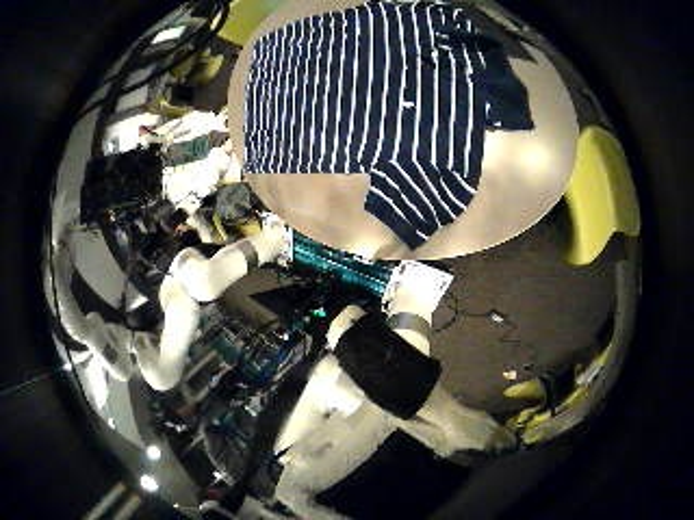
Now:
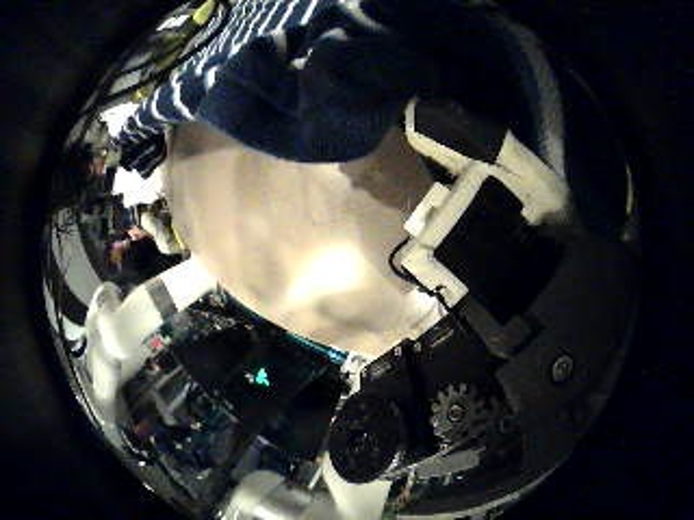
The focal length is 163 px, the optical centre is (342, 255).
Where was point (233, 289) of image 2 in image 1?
[319, 235]
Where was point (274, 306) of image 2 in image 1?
[350, 239]
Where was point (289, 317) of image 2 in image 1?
[359, 244]
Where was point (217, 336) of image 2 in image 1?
[284, 289]
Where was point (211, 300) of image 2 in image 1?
[279, 260]
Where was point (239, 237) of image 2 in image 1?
[334, 199]
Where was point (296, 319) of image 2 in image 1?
[364, 244]
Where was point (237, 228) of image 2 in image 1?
[334, 194]
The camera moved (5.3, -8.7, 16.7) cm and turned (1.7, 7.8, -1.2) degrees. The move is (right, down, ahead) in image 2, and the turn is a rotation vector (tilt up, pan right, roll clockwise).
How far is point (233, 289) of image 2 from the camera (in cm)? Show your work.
Same point in image 1: (319, 235)
Lens distortion: too large to triangulate
Depth ≈ 20.9 cm
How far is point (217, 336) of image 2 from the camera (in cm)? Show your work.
Same point in image 1: (284, 289)
Lens distortion: too large to triangulate
Depth ≈ 33.3 cm
